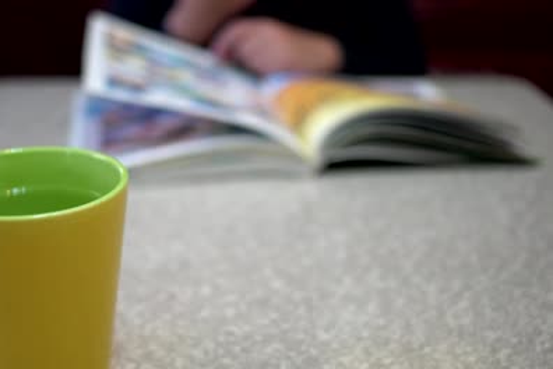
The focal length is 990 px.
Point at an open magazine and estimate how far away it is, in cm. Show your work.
Pixel: (259, 112)
Edge pixels: (78, 91), (518, 150)
Apparent size = sqrt((518 - 78)^2 + (150 - 91)^2) = 444 px
Real size: about 40.0 cm
Depth = focal length * real size / apparent size = 990 * 40.0 / 444 = 89.2 cm
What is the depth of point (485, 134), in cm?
88.2
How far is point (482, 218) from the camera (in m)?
0.785
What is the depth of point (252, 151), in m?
0.864
